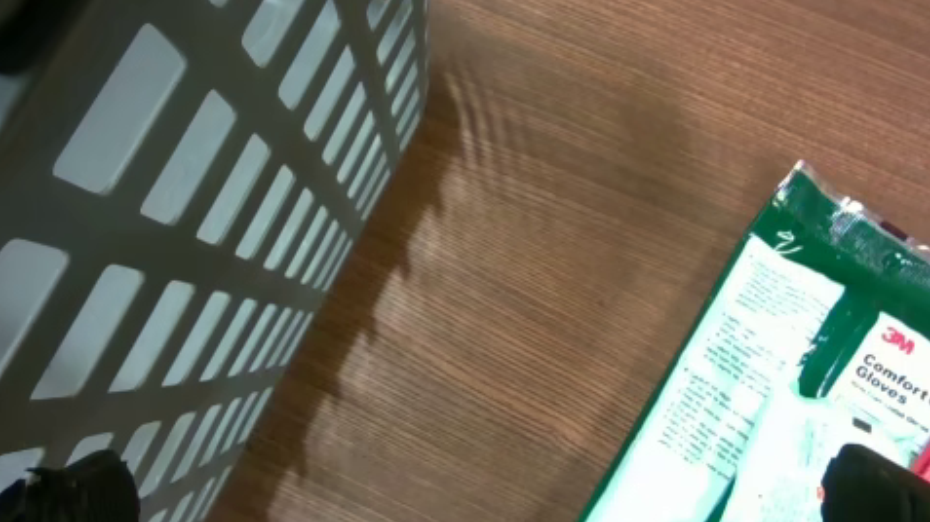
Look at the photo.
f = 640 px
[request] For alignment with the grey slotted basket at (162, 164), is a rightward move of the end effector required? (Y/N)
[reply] N
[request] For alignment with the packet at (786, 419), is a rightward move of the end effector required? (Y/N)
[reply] Y
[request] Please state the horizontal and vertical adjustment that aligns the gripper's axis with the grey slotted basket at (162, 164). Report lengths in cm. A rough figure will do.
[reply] 6 centimeters left, 4 centimeters up
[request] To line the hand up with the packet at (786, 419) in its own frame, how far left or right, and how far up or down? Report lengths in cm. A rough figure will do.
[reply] 13 centimeters right, 11 centimeters down
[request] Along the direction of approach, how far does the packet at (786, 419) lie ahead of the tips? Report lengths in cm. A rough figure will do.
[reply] 15 centimeters
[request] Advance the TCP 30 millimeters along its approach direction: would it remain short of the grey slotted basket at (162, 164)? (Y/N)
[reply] Y
